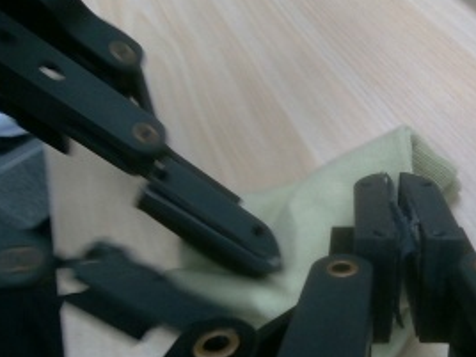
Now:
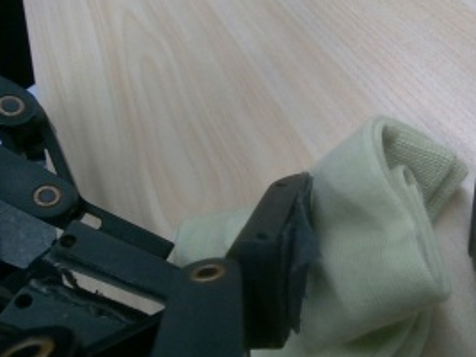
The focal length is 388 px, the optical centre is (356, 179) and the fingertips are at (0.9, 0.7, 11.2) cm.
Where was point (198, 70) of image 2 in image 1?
[208, 74]
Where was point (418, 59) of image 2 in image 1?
[414, 85]
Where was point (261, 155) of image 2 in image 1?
[266, 155]
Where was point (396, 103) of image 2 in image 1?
[394, 120]
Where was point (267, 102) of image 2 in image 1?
[274, 108]
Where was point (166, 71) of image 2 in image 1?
[175, 72]
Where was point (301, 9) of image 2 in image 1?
[310, 31]
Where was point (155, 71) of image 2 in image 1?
[164, 70]
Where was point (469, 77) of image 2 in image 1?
[459, 104]
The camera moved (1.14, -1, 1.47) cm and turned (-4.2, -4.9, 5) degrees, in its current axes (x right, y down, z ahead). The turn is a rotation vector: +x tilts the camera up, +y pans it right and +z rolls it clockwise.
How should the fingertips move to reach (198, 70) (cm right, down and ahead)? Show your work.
Match in image 1: (208, 74)
Lens distortion: small
With the camera's turn undone = (208, 74) rotated by (4.2, 4.9, -5) degrees = (233, 58)
Parallax in x = 233 - 198 = 35 px
Pixels from centre = 233 - 356 = -123 px
Depth = (focal length × move right - pixels from centre × move ahead) / parallax = (388 × 1.14 - (-123) × 1.47) / 35 = (442.32 - (-180.81)) / 35 = 623.13 / 35 = 17.8 cm
Right of the camera = (x - centre x) × depth / focal length = (198 - 356) × 17.8 / 388 = -7.2 cm
Down from the camera = (y - centre y) × depth / focal length = (70 - 179) × 17.8 / 388 = -5.0 cm
Offset = (right, down, depth) - fingertips = (-7.2, -5.0, 17.8) - (0.9, 0.7, 11.2) = (-8.1, -5.7, 6.6) cm
Between the fingers? no
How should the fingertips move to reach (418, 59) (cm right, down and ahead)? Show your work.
Match in image 1: (414, 85)
Lens distortion: small
With the camera's turn undone = (414, 85) rotated by (4.2, 4.9, -5) degrees = (440, 46)
Parallax in x = 440 - 418 = 22 px
Pixels from centre = 440 - 356 = 84 px
Depth = (focal length × move right - pixels from centre × move ahead) / parallax = (388 × 1.14 - 84 × 1.47) / 22 = (442.32 - 123.48) / 22 = 318.84 / 22 = 14.5 cm
Right of the camera = (x - centre x) × depth / focal length = (418 - 356) × 14.5 / 388 = 2.3 cm
Down from the camera = (y - centre y) × depth / focal length = (59 - 179) × 14.5 / 388 = -4.5 cm
Offset = (right, down, depth) - fingertips = (2.3, -4.5, 14.5) - (0.9, 0.7, 11.2) = (1.4, -5.2, 3.3) cm
Between the fingers? no
